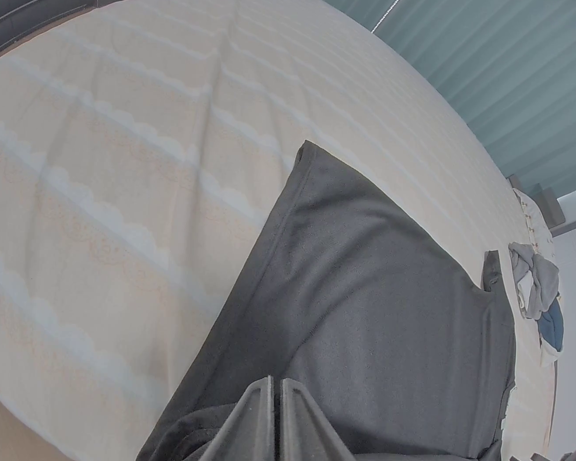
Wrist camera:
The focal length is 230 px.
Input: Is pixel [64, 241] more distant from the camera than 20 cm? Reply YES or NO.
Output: NO
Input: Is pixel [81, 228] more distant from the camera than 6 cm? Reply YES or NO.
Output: YES
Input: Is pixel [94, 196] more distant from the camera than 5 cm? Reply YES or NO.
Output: YES
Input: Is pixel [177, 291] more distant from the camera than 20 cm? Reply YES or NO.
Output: NO
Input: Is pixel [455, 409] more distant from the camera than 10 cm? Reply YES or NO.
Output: YES
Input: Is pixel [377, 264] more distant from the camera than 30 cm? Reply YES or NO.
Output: NO
